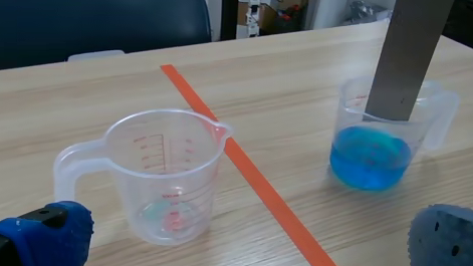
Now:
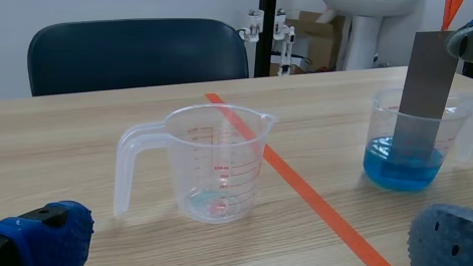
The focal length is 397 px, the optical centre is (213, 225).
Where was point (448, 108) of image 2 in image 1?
[419, 100]
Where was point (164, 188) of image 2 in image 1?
[114, 197]
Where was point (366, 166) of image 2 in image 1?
[332, 160]
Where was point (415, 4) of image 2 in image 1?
out of view
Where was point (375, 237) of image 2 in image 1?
[338, 251]
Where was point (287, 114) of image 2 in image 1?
[251, 92]
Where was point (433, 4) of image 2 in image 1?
out of view
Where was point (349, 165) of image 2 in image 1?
[316, 157]
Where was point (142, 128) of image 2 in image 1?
[79, 149]
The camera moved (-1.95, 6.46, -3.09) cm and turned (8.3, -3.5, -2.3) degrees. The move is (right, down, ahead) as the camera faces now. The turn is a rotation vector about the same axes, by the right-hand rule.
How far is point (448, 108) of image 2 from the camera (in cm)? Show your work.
Match in image 1: (419, 100)
Lens distortion: small
Corrected for the turn = (419, 100) rotated by (-8.3, 3.5, 2.3) degrees = (447, 166)
Parallax in y = 166 - 108 = 58 px
Pixels from centre = 166 - 225 = -59 px
Depth = (focal length * move down - pixels from centre * move ahead) / parallax = (397 * 6.46 - (-59) * (-3.09)) / 58 = (2564.62 - 182.31) / 58 = 2382.31 / 58 = 41.1 cm
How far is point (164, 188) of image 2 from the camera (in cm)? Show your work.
Match in image 1: (114, 197)
Lens distortion: small
Corrected for the turn = (114, 197) rotated by (-8.3, 3.5, 2.3) degrees = (140, 251)
Parallax in y = 251 - 188 = 63 px
Pixels from centre = 251 - 225 = 26 px
Depth = (focal length * move down - pixels from centre * move ahead) / parallax = (397 * 6.46 - 26 * (-3.09)) / 63 = (2564.62 - (-80.34)) / 63 = 2644.96 / 63 = 42.0 cm
